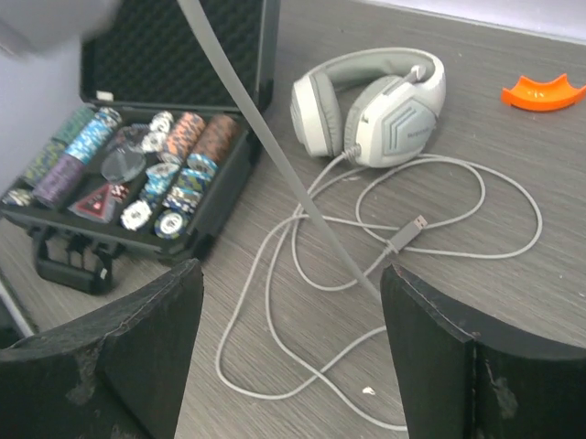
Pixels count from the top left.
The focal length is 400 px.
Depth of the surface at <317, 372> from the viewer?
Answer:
approx. 14.0 inches
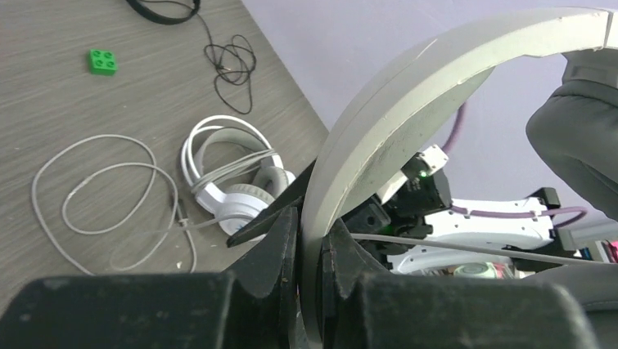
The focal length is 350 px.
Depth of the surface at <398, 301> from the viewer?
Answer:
approx. 1.3 inches
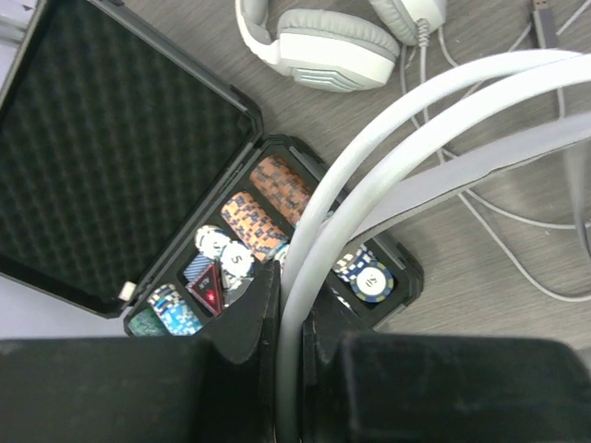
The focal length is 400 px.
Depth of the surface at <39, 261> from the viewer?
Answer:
approx. 18.7 inches
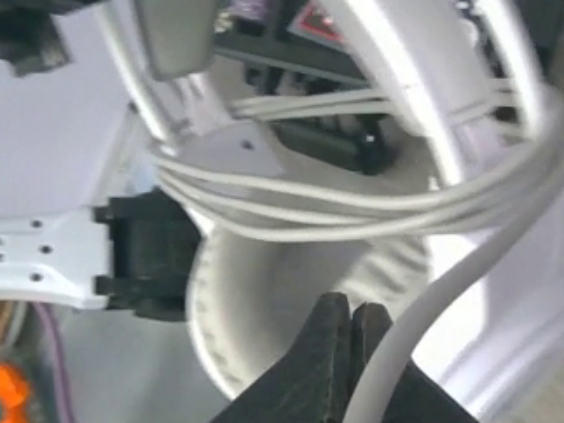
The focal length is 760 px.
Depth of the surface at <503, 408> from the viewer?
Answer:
approx. 8.5 inches
